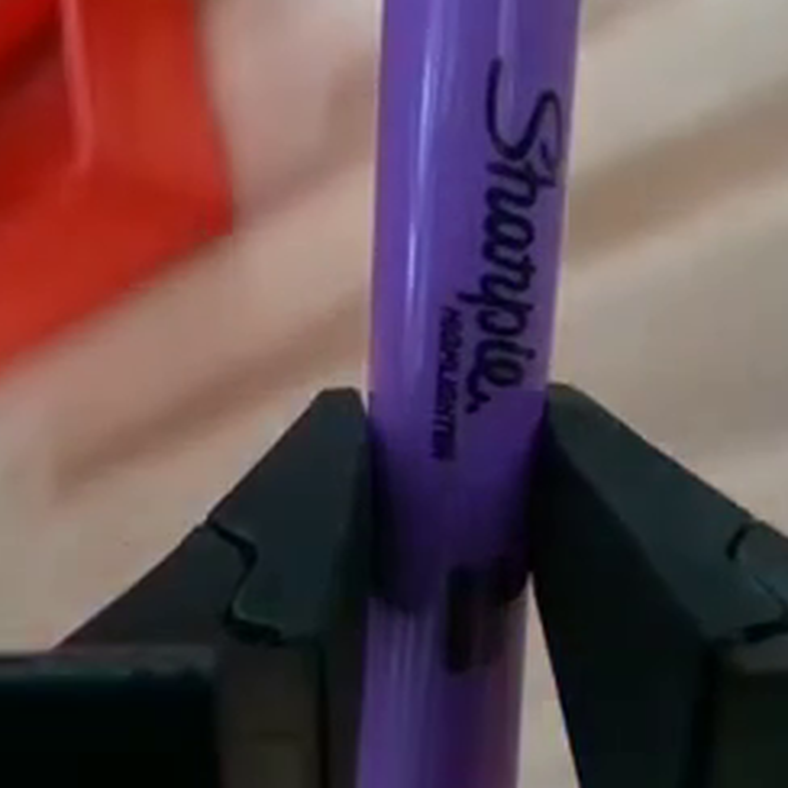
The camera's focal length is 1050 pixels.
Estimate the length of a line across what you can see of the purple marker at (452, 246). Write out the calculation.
True size ≈ 1.6 cm
Opposite edges: (377, 244), (561, 251)
Size in the image = √((561 − 377)² + (251 − 244)²) = 184 px
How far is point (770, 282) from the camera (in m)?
0.189
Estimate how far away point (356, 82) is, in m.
0.260
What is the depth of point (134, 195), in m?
0.242
